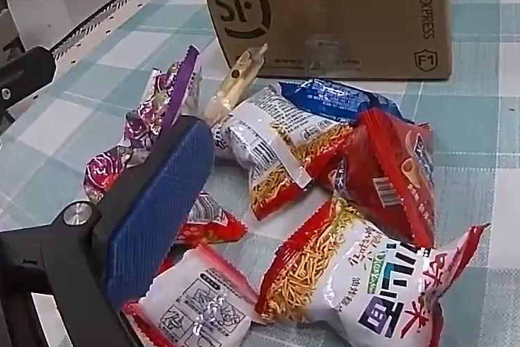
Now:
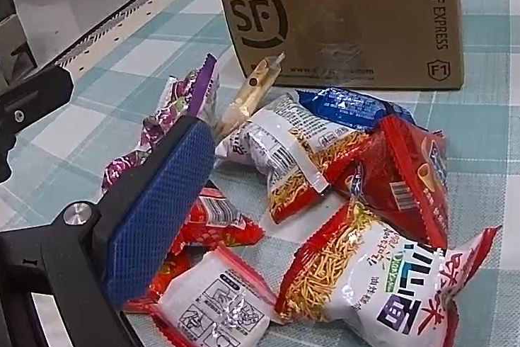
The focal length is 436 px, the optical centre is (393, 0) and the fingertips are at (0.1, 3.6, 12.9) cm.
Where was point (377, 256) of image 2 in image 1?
[358, 255]
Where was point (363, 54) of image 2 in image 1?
[348, 45]
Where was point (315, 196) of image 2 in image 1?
[297, 192]
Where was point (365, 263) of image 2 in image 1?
[346, 263]
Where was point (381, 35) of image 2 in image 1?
[367, 25]
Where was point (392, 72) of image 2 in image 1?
[378, 63]
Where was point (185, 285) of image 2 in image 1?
[166, 284]
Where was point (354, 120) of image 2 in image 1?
[337, 113]
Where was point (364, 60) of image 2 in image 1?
[349, 51]
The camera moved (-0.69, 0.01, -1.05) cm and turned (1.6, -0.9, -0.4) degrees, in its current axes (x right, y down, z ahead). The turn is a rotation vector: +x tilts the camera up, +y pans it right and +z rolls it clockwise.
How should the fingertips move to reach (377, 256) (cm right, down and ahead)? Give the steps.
Same point in image 1: (358, 255)
Lens distortion: large, but it mostly cancels out here
Corrected for the turn = (358, 255) rotated by (-1.6, 0.9, 0.4) degrees = (363, 271)
Parallax in y = 271 − 256 = 15 px
Pixels from centre = 271 − 0 = 271 px
Depth = (focal length × move down − pixels from centre × move ahead) / parallax = (436 × 0.01 − 271 × (-1.05)) / 15 = (4.36 − (-284.55)) / 15 = 288.91 / 15 = 19.3 cm
Right of the camera ≈ -0.8 cm
Down from the camera ≈ 13.0 cm
Offset = (right, down, depth) − fingertips = (-0.8, 13.0, 19.3) − (0.1, 3.6, 12.9) = (-0.9, 9.4, 6.4) cm
Is that point where the fingertips would close? no
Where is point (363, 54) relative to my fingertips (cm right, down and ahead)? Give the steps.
Same point in image 1: (348, 45)
Lens distortion: small
Corrected for the turn = (348, 45) rotated by (-1.6, 0.9, 0.4) degrees = (354, 57)
Parallax in x = 354 − 363 = -9 px, too small to triangulate
Estimated depth ≈ 38.6 cm
Right of the camera = (x − centre x) × depth / focal length = (363 − 393) × 38.6 / 436 = -2.7 cm
Down from the camera = (y − centre y) × depth / focal length = (54 − 0) × 38.6 / 436 = 4.8 cm
Offset = (right, down, depth) − fingertips = (-2.7, 4.8, 38.6) − (0.1, 3.6, 12.9) = (-2.8, 1.2, 25.7) cm
Is that point where the fingertips would close? no
